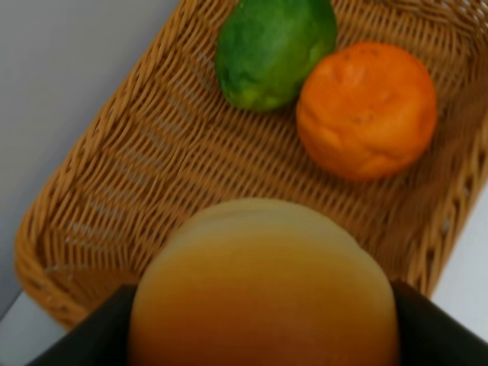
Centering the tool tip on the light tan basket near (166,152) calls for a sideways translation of 54 mm to the left.
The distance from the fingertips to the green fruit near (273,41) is 161 mm.
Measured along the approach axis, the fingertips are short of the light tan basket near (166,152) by 176 mm.
